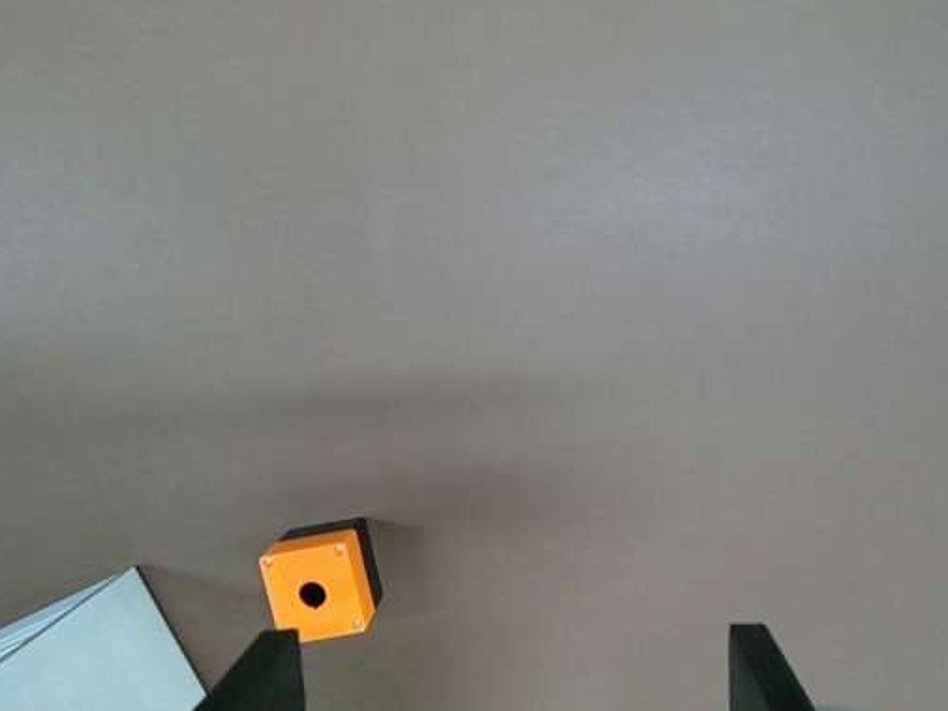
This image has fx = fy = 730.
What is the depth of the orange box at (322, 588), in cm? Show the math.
True span ~ 9.0 cm
Edge pixels: (310, 528), (332, 637)
Span in the image = sqrt((332 - 310)**2 + (637 - 528)**2) = 111 px
Depth = focal length * true span / span in the image = 730 * 9.0 / 111 = 59.2 cm
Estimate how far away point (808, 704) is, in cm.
11.6
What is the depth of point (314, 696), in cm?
66.2
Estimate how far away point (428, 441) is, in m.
0.63
